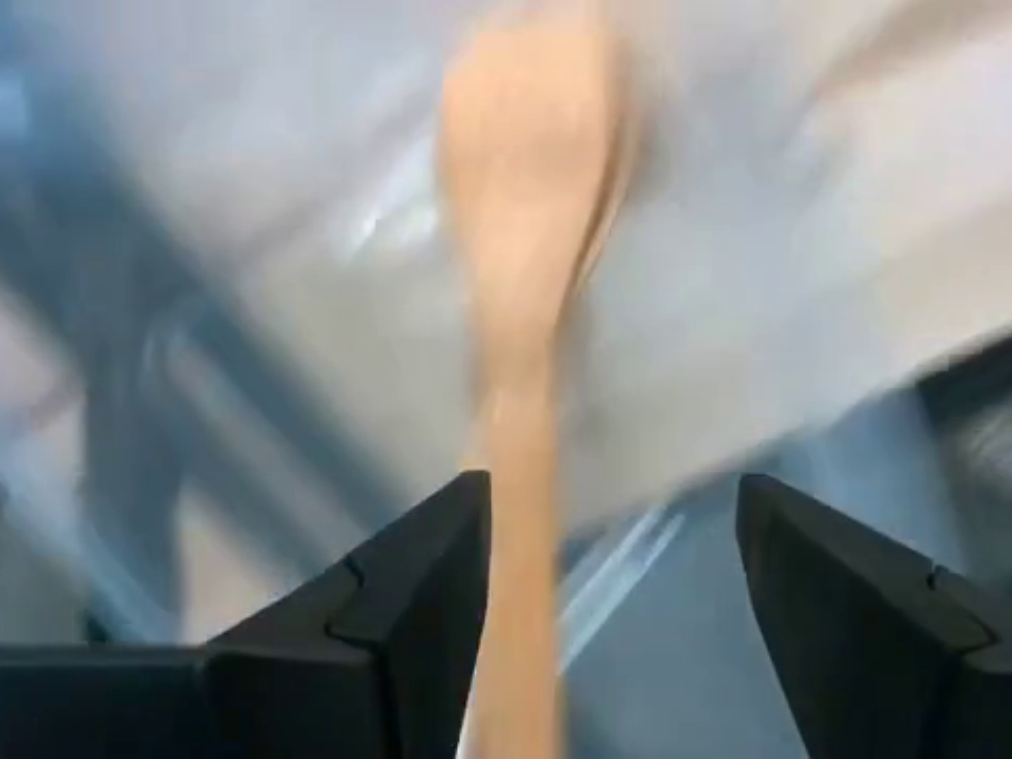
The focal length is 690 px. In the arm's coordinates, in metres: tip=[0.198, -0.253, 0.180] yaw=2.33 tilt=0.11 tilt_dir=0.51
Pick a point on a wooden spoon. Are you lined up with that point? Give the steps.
Wooden spoon: at (532, 91)
Where the gripper would land: (589, 262)
Gap right in the picture ≈ -0.020 m
Gap up in the picture ≈ 0.053 m
Picture right, in the arm's axes = (cos(yaw), sin(yaw)) = (cos(2.33), sin(2.33)) = (-0.688, 0.725)
Picture up, in the arm's axes = (-sin(yaw), cos(yaw)) = (-0.725, -0.688)
Move = gap right · picture right + gap up · picture up = -0.020 · (-0.688, 0.725) + 0.053 · (-0.725, -0.688) = (-0.025, -0.051) m
Goal = tip + move = (0.198, -0.253) + (-0.025, -0.051) = (0.173, -0.304) m
Distance to move = √((-0.025)² + (-0.051)²) = 0.057 m
Lined up (within 0.02 m)? 0.057 ≥ 0.02, so no
